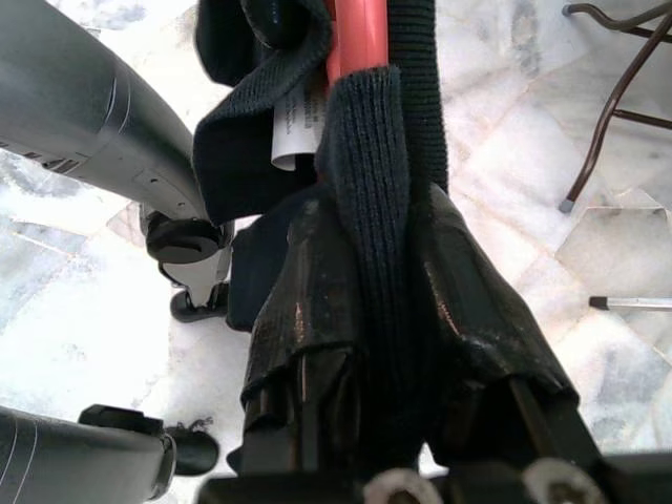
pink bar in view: yes
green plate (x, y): no green plate visible
